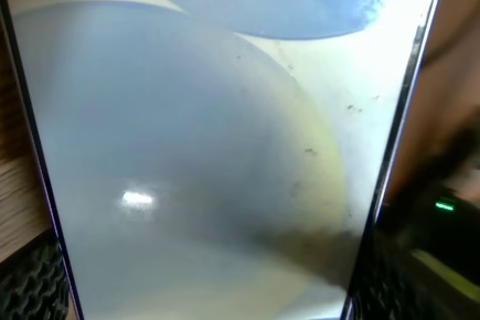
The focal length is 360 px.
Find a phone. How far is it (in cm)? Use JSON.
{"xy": [217, 39], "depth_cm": 6.7}
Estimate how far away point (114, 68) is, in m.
0.070
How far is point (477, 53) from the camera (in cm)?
30.7
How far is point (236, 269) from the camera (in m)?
0.091
